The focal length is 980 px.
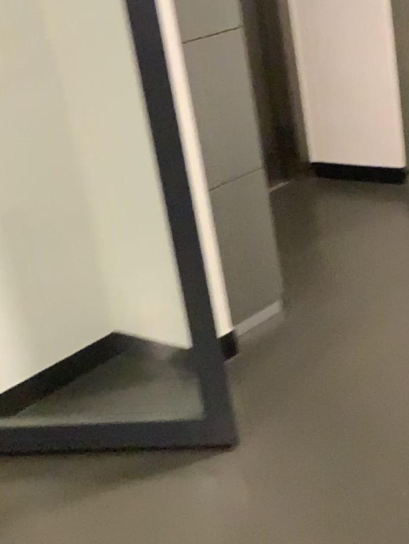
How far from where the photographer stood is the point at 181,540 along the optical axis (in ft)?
8.13

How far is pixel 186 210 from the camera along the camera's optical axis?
277 cm

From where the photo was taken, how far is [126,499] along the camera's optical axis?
2.71 meters

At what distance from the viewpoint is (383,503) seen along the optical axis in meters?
2.46

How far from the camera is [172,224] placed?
2783 mm

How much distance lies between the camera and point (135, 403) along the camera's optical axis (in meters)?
3.26

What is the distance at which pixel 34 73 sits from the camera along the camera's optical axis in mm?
3281

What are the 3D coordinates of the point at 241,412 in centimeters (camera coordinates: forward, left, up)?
(304, -11, -44)

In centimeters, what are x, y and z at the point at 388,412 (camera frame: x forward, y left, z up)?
(287, -54, -42)

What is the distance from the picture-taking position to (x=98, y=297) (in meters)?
3.55

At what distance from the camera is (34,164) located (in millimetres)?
3337

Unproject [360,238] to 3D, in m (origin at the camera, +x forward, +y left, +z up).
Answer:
(4.37, -0.70, 0.15)
